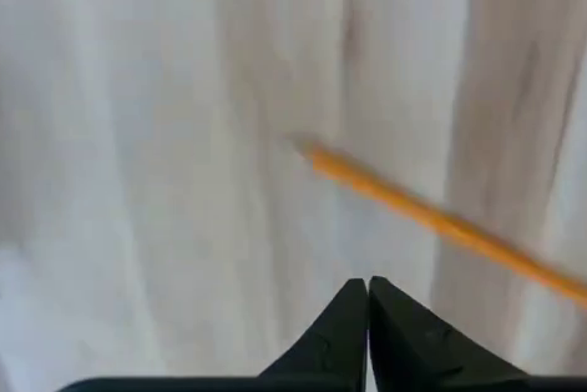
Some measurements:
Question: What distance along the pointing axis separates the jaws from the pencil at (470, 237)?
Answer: 2.4in

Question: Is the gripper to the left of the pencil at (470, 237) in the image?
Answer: Yes

